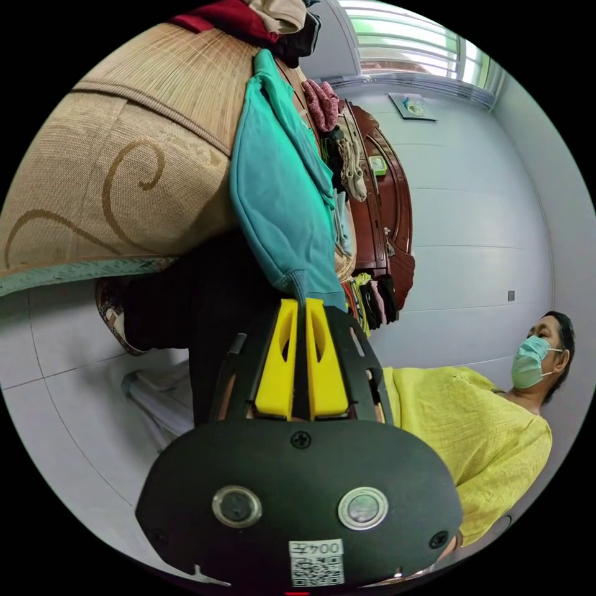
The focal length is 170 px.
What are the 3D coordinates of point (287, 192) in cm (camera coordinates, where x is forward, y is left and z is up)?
(28.5, 2.2, 20.2)

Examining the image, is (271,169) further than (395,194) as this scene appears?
No

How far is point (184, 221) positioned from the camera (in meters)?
0.155

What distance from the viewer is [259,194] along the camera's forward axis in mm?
208

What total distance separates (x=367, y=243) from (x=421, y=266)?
1.832ft

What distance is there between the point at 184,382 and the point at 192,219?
0.466 metres

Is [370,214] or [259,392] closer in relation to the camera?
[259,392]

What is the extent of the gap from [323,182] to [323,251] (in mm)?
282

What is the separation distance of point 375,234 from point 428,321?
892 millimetres

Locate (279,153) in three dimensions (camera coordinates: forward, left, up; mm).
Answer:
(257, 38, 278)

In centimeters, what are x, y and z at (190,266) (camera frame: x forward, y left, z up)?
(22.0, 15.6, 5.2)

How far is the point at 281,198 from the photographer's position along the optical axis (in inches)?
10.46

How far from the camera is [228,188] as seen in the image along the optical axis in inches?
6.27

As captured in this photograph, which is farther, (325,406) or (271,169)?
(271,169)

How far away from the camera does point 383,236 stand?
4.037 ft

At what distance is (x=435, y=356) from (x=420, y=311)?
0.472 metres

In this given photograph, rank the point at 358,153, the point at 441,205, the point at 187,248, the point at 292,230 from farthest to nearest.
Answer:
1. the point at 441,205
2. the point at 358,153
3. the point at 292,230
4. the point at 187,248

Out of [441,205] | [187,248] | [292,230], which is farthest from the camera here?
[441,205]

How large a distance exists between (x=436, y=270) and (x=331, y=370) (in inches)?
65.94

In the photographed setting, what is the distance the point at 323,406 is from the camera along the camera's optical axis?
0.204 ft

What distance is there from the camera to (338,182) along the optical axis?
2.883ft

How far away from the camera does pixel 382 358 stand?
1.502 m

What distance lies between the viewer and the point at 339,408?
6.1 centimetres
